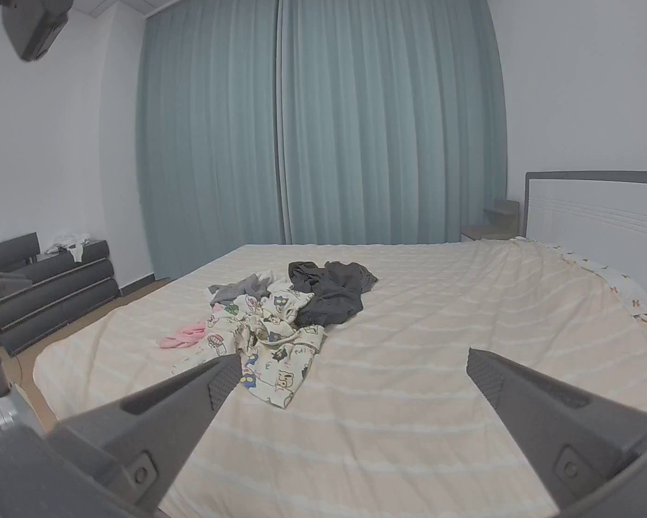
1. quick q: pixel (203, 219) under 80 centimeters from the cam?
No
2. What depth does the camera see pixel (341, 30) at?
Roughly 134 centimeters from the viewpoint.
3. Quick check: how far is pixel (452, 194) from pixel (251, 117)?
approx 168 centimeters
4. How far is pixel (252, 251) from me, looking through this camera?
158 centimeters or so.
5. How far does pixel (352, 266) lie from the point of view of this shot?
89 centimeters from the camera.
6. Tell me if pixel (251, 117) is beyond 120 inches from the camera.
No
